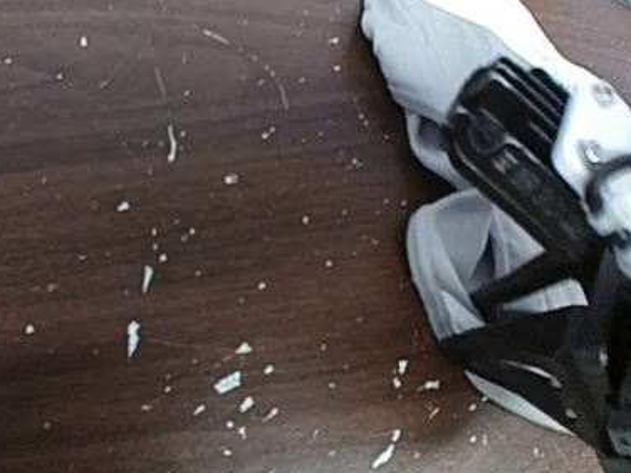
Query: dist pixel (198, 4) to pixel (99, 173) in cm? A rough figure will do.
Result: approximately 10 centimeters
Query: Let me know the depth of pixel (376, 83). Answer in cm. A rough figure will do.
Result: approximately 27 centimeters
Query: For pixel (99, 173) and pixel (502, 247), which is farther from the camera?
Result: pixel (502, 247)
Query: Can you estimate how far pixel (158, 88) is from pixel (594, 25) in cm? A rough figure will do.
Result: approximately 35 centimeters
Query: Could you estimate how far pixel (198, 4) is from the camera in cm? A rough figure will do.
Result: approximately 25 centimeters
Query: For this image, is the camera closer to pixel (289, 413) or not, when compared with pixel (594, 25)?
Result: yes
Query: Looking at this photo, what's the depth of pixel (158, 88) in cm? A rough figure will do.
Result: approximately 23 centimeters
